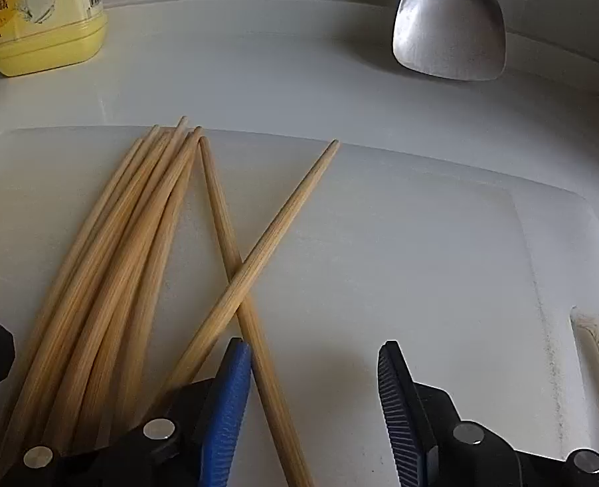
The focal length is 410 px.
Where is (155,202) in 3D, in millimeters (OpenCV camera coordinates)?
(-63, -18, 170)

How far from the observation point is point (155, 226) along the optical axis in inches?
6.45

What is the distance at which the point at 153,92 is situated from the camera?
28.1cm

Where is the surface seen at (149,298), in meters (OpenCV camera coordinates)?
(-0.055, 0.020, 0.142)

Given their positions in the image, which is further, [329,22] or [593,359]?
[329,22]

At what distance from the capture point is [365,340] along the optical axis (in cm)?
13.8

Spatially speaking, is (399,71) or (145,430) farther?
(399,71)

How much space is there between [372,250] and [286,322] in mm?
49

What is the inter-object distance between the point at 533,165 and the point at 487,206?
0.08 meters

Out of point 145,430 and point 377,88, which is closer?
point 145,430

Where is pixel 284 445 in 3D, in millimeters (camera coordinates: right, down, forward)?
(-5, 60, 112)

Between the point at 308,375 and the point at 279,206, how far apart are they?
3.14 inches

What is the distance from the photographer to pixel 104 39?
0.37 meters

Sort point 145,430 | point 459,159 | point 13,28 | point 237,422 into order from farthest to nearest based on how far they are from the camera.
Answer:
point 13,28 > point 459,159 > point 237,422 > point 145,430

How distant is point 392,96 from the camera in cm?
28.3

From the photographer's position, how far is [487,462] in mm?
64

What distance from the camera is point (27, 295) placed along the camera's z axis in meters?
0.14

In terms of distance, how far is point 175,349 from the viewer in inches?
5.23

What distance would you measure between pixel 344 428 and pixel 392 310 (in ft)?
0.16

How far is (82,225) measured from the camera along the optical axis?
170mm

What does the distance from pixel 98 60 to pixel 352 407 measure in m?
0.38

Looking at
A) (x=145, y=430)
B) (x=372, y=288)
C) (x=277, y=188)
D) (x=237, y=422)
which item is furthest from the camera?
(x=277, y=188)

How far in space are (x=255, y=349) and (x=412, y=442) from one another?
0.226ft
